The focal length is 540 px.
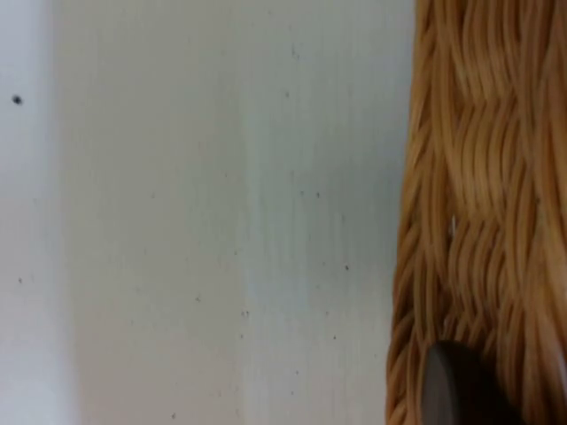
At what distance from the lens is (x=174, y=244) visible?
179 millimetres

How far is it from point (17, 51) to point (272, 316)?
116mm

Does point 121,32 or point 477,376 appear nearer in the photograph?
point 477,376

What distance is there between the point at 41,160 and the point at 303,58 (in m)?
0.092

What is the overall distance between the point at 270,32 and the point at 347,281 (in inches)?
3.69

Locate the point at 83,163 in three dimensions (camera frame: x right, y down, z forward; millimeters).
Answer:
(-61, -18, 164)

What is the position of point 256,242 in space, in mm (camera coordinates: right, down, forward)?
(-11, 7, 189)

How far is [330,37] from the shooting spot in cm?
19.3

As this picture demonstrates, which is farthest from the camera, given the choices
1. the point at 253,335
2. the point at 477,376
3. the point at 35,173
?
the point at 253,335

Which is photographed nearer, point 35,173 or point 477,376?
point 477,376

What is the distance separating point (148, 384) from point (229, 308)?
0.036 m

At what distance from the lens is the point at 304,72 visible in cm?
19.0

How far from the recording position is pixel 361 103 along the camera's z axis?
200 millimetres

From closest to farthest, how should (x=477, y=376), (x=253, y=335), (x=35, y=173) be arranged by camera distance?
1. (x=477, y=376)
2. (x=35, y=173)
3. (x=253, y=335)

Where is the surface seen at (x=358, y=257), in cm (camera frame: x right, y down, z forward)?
(2.7, 1.3, 20.7)

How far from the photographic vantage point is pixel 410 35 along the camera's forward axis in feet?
0.668

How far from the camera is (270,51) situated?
0.185 metres

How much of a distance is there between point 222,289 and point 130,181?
0.157ft

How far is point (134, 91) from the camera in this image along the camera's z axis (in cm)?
17.0

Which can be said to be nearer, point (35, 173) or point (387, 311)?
point (35, 173)

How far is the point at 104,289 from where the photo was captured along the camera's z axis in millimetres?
171

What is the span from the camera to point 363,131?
0.661 ft

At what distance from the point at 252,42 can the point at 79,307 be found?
102 mm
